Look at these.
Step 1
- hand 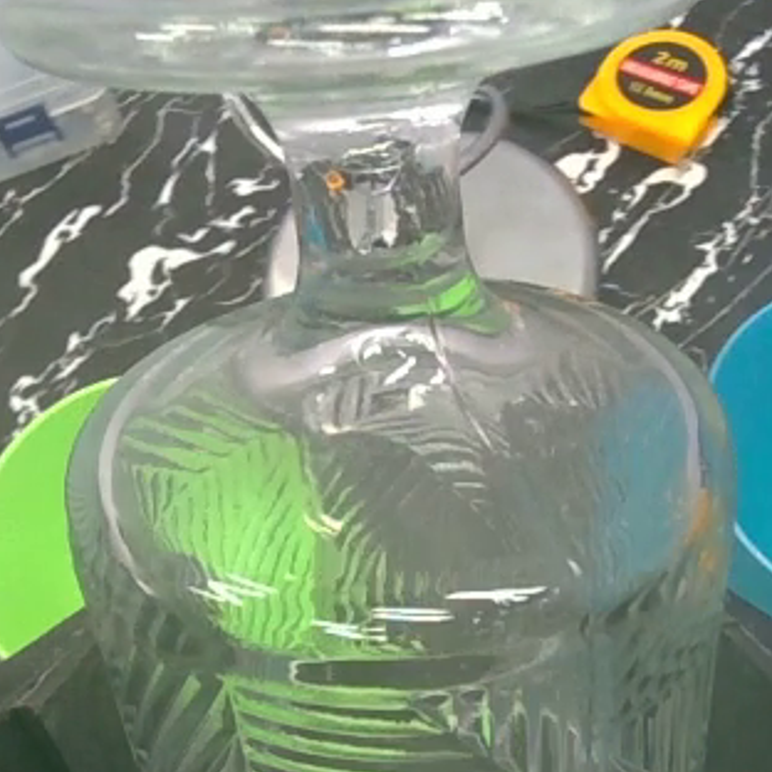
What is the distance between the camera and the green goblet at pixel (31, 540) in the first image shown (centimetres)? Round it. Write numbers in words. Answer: twenty-eight centimetres
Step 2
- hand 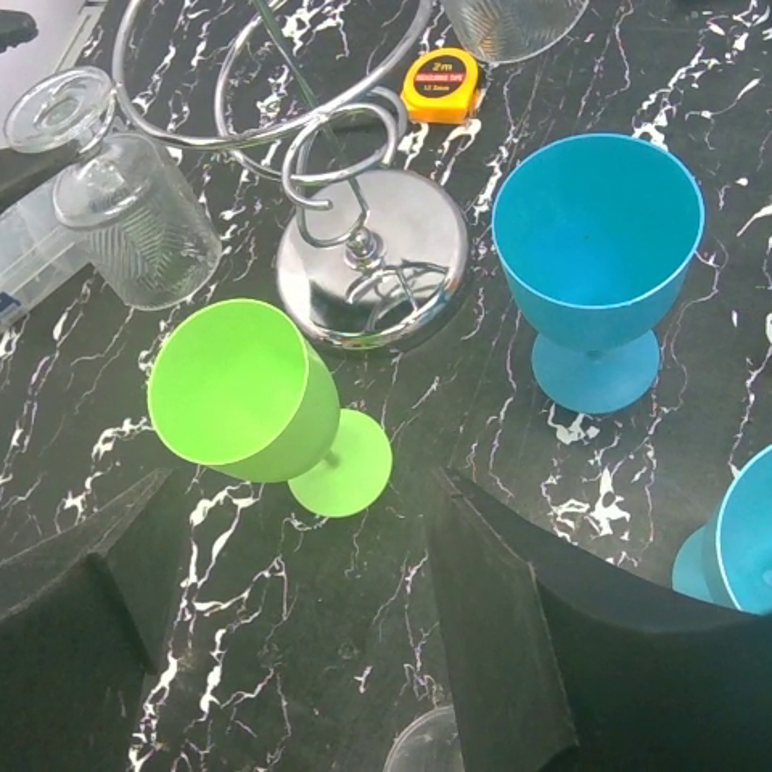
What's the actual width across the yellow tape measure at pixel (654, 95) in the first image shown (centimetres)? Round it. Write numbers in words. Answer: six centimetres
